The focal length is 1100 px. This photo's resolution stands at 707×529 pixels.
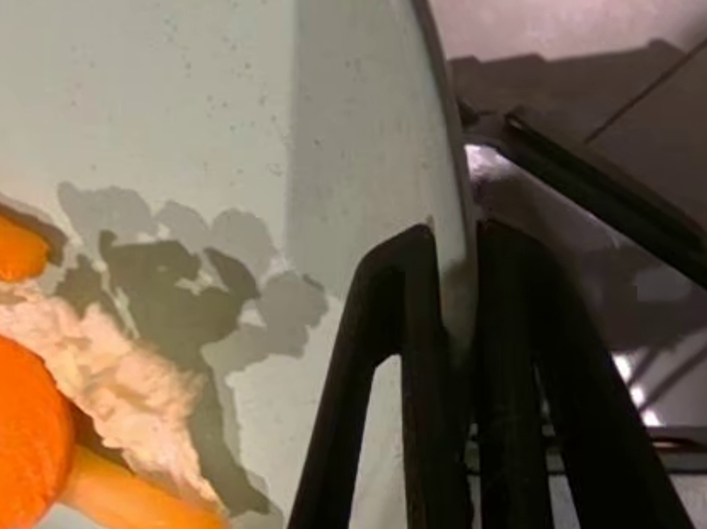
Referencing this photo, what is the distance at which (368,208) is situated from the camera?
14.6 centimetres

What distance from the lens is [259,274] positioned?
0.162 meters

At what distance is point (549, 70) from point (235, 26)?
0.610m

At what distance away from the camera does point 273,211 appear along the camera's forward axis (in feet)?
0.512

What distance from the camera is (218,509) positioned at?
0.584 feet

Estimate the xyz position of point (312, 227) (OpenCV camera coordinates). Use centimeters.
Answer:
(-0.6, -0.5, 15.4)

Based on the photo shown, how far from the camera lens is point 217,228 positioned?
0.163 metres

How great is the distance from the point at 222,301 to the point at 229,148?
2.4 cm

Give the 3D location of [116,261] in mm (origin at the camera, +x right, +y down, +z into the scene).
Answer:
(-37, 0, 174)

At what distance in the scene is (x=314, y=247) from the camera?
155 millimetres

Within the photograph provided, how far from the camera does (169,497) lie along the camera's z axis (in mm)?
181

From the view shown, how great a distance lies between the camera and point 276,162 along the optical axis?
153 mm

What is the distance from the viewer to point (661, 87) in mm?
708

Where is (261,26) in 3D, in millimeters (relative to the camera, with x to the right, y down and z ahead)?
(-12, -31, 145)
